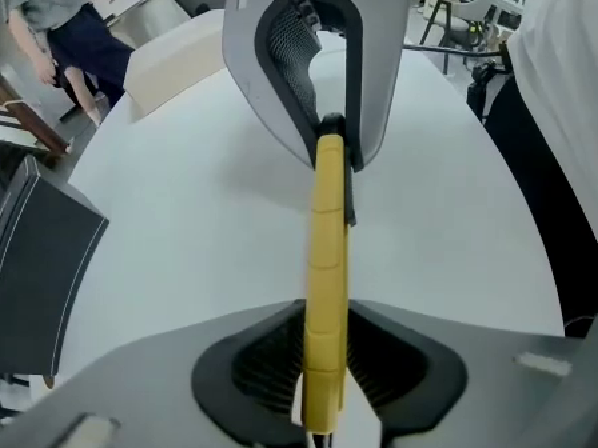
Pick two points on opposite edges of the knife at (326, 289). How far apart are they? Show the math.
Actual size ≈ 1.4 cm
Opposite edges: (307, 289), (347, 289)
Apparent size = 347 - 307 = 40 px
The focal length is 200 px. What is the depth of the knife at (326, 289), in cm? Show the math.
Depth = focal length × actual size / apparent size = 200 × 1.4 / 40 = 7.0 cm
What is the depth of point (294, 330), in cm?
6.4
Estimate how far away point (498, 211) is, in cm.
12.2
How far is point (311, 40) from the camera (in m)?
0.116
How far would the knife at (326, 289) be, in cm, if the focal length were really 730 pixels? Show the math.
Depth = focal length × actual size / apparent size = 730 × 1.4 / 40 = 25.5 cm
